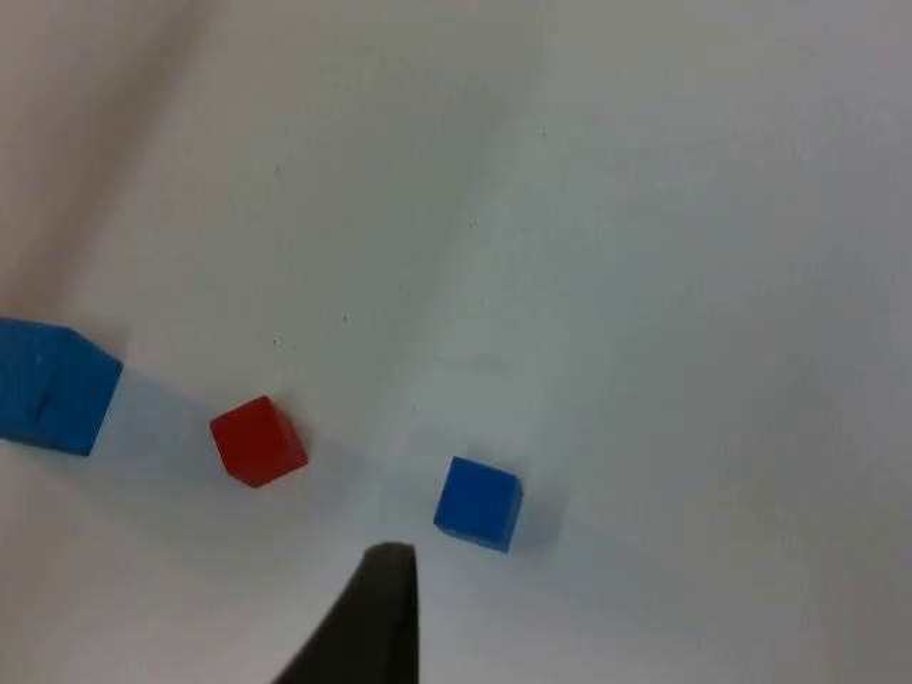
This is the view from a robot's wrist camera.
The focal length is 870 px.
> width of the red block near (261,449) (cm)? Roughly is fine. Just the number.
3
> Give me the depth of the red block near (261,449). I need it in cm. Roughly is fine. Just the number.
37
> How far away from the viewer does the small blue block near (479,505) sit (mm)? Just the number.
349
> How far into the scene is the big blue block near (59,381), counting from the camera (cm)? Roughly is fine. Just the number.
38
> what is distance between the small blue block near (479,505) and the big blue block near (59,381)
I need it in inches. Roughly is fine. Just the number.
8
